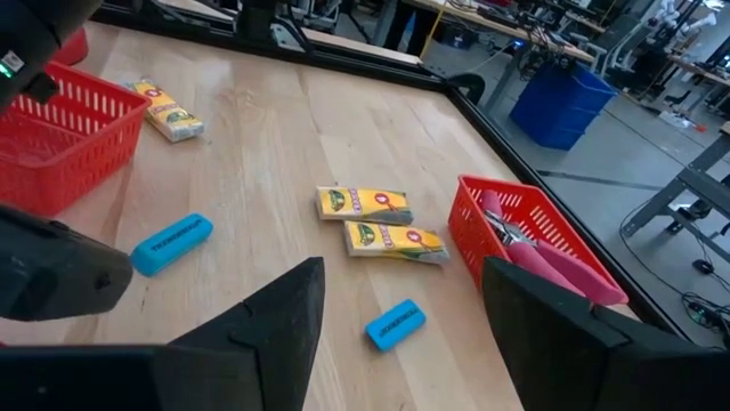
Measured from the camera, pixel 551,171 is 112.2 inches away.
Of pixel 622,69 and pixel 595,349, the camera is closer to pixel 595,349.
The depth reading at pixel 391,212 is 14.2 inches.
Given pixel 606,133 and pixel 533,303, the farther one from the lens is pixel 606,133.
